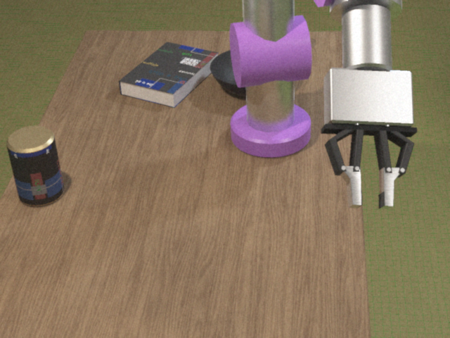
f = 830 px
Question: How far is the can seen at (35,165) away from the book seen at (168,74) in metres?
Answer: 0.41 meters

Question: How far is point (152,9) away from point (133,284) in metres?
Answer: 2.55 meters

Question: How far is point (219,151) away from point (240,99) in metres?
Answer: 0.17 meters

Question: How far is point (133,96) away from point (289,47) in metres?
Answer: 0.39 meters

